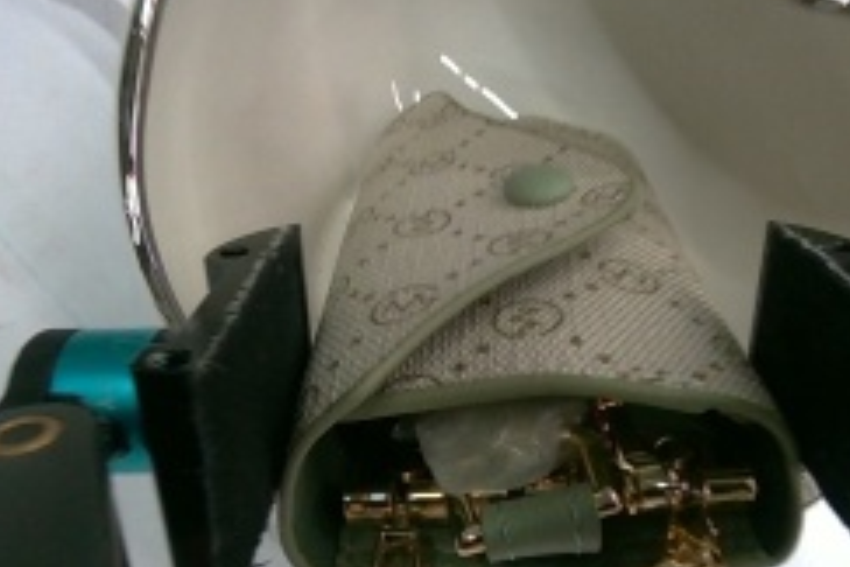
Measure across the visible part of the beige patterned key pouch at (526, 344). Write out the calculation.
Actual size ≈ 5.2 cm
Edges: (316, 344), (736, 344)
Size in the image = 736 − 316 = 420 px
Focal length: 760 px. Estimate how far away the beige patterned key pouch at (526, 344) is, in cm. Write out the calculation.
Depth = focal length × actual size ÷ size in the image = 760 × 5.2 ÷ 420 = 9.4 cm
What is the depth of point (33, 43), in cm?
18.9
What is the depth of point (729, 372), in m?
0.090
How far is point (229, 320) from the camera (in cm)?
7.9
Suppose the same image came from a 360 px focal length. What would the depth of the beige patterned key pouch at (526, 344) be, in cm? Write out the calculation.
Depth = focal length × actual size ÷ size in the image = 360 × 5.2 ÷ 420 = 4.5 cm
